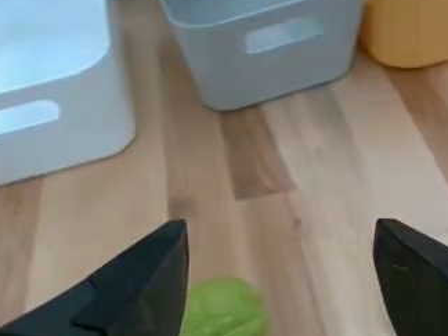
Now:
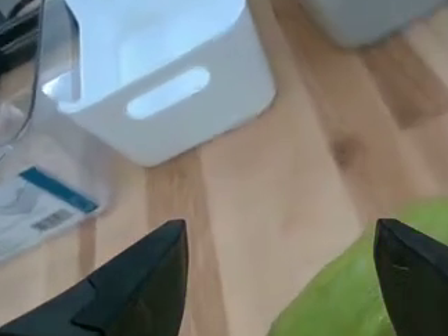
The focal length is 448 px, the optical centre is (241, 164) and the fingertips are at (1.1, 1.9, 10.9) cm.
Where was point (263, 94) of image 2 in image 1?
[121, 136]
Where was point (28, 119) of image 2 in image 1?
out of view
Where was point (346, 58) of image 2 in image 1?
[208, 118]
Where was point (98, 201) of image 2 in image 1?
out of view
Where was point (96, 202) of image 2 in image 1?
out of view
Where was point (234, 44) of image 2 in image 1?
[89, 86]
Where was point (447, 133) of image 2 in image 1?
[273, 212]
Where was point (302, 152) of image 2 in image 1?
[141, 201]
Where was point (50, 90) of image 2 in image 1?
out of view
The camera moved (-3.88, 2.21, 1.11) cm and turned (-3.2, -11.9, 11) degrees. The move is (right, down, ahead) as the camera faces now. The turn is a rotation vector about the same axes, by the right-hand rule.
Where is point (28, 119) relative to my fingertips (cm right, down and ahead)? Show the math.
In image 1: out of view, so can't triangulate
Estimated depth ~ 24.8 cm
Right of the camera = (x - centre x) * depth / focal length = (28 - 241) * 24.8 / 448 = -11.8 cm
Down from the camera = (y - centre y) * depth / focal length = (119 - 164) * 24.8 / 448 = -2.5 cm
Offset = (right, down, depth) - fingertips = (-11.8, -2.5, 24.8) - (1.1, 1.9, 10.9) = (-12.9, -4.4, 13.9) cm
Would the fingertips close on that exact spot? no
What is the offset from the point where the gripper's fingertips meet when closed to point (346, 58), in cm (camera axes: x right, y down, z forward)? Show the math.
In image 1: (208, 118)
Lens distortion: small
Without the rotation = (208, 118) rotated by (3.2, 11.9, -11) degrees = (290, 91)
Parallax in x = 290 - 346 = -56 px
Pixels from centre = 290 - 241 = 49 px
Depth = (focal length * move right - pixels from centre * move ahead) / parallax = (448 * (-3.88) - 49 * 1.11) / (-56) = (-1738.24 - 54.39) / (-56) = -1792.63 / (-56) = 32.0 cm
Right of the camera = (x - centre x) * depth / focal length = (346 - 241) * 32.0 / 448 = 7.5 cm
Down from the camera = (y - centre y) * depth / focal length = (58 - 164) * 32.0 / 448 = -7.6 cm
Offset = (right, down, depth) - fingertips = (7.5, -7.6, 32.0) - (1.1, 1.9, 10.9) = (6.4, -9.5, 21.1) cm
Would the fingertips close on that exact spot? no
